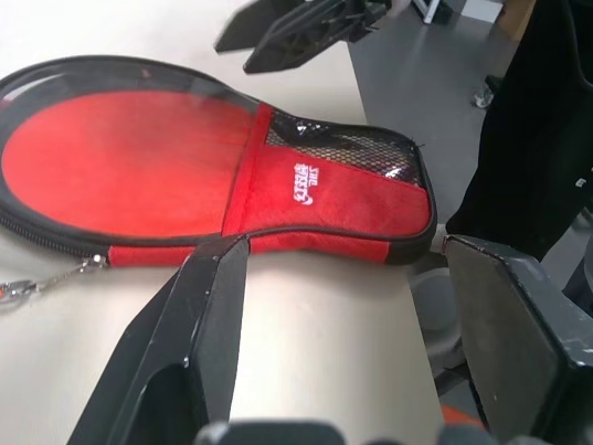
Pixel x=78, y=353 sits 18.7 cm from the camera.
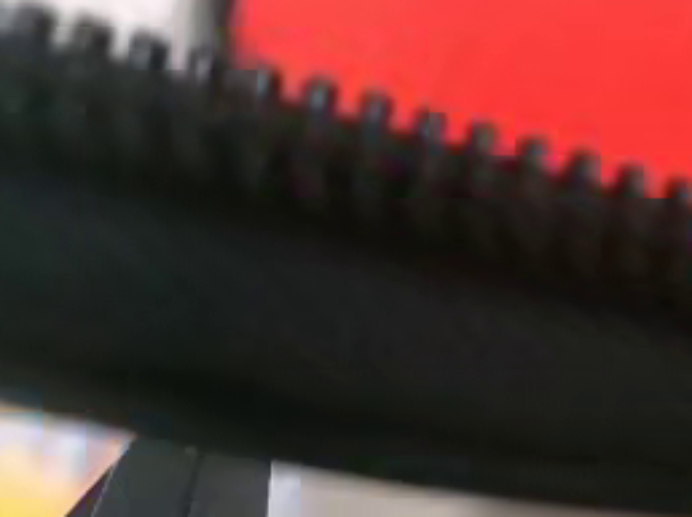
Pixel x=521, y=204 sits 5.3 cm from the camera.
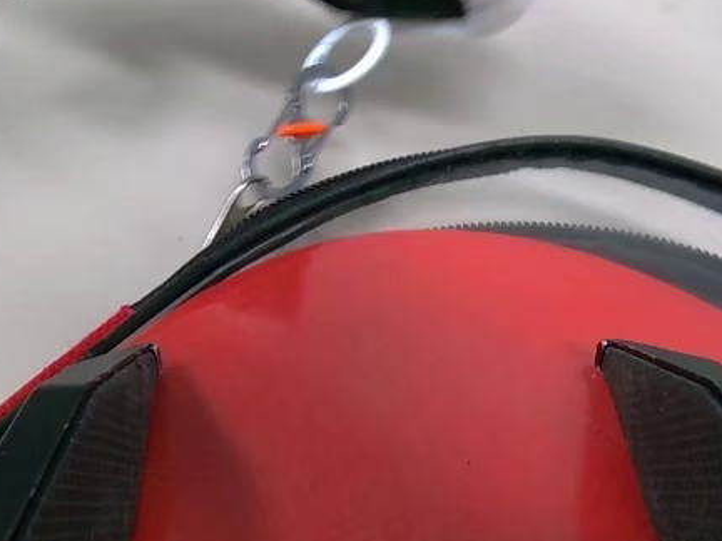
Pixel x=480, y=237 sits 11.9 cm from the camera.
